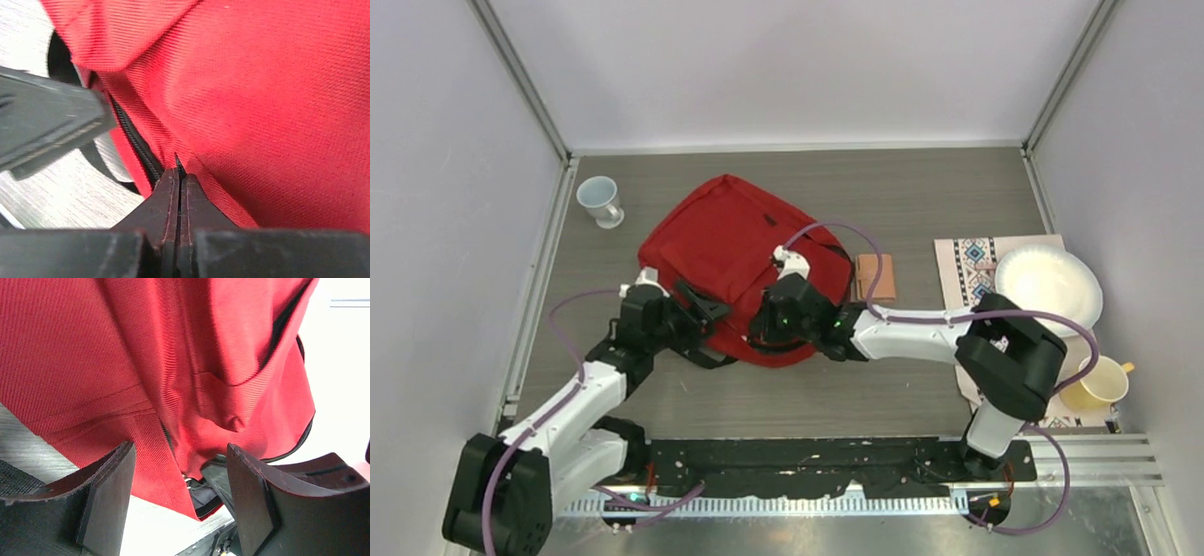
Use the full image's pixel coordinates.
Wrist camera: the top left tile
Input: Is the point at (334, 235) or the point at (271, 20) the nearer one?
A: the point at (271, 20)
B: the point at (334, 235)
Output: B: the point at (334, 235)
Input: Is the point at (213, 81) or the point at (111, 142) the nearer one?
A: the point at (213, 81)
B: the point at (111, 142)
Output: A: the point at (213, 81)
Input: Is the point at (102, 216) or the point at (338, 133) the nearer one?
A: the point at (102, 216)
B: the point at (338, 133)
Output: B: the point at (338, 133)
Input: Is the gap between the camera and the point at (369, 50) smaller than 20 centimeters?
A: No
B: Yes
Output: B: Yes
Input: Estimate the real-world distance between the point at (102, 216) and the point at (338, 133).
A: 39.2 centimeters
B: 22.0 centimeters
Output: B: 22.0 centimeters
